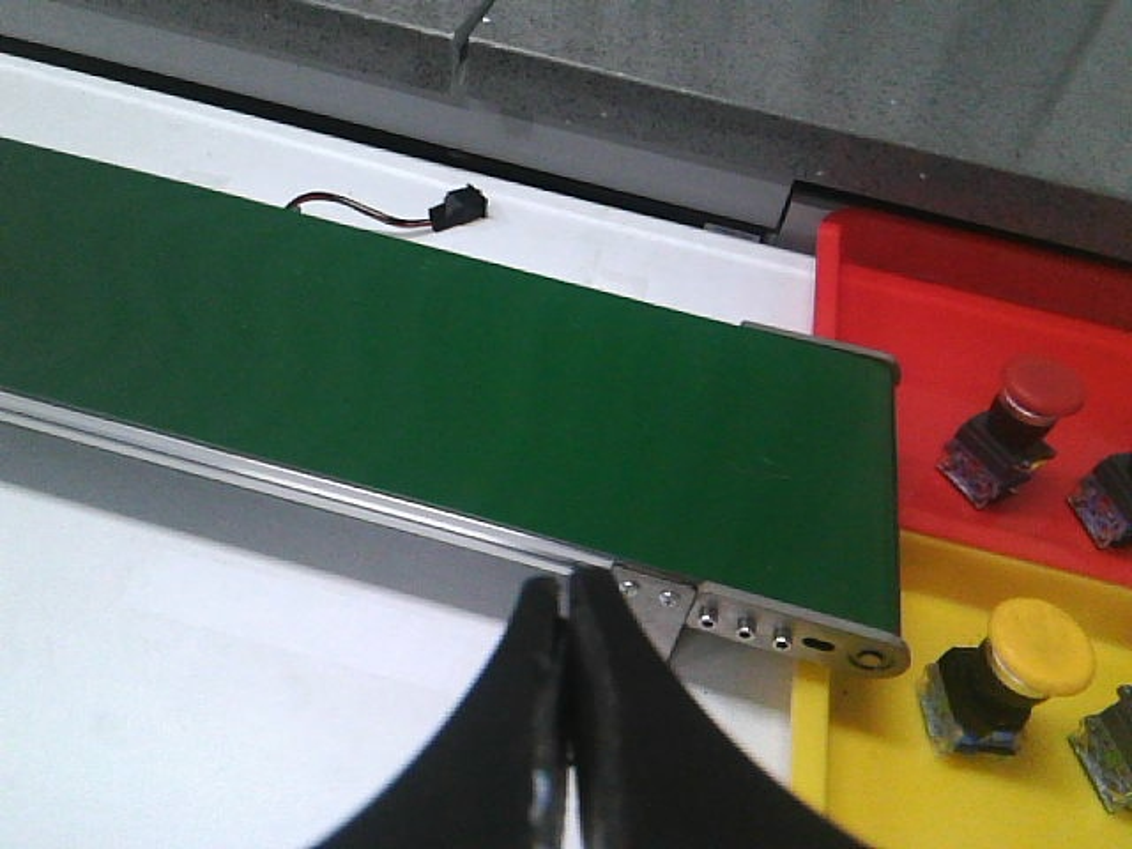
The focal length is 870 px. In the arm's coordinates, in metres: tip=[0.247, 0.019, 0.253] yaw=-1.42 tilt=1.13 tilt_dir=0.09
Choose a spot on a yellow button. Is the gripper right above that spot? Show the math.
Yellow button: pixel (1039, 646)
Spot straight below the gripper: below the image
Gap right in the image ≈ 0.188 m
Gap up in the image ≈ 0.100 m
Image right, in the arm's axes = (cos(yaw), sin(yaw)) = (cos(-1.42), sin(-1.42)) = (0.150, -0.989)
Image up, in the arm's axes = (-sin(yaw), cos(yaw)) = (0.989, 0.150)
Move = gap right × image right + gap up × image up = 0.188 × (0.150, -0.989) + 0.100 × (0.989, 0.150) = (0.127, -0.171) m
New position = tip + move = (0.247, 0.019) + (0.127, -0.171) = (0.374, -0.152) m
Length of the move = √(0.127² + (-0.171)²) = 0.213 m
Lined up (within 0.02 m)? 0.213 ≥ 0.02, so no
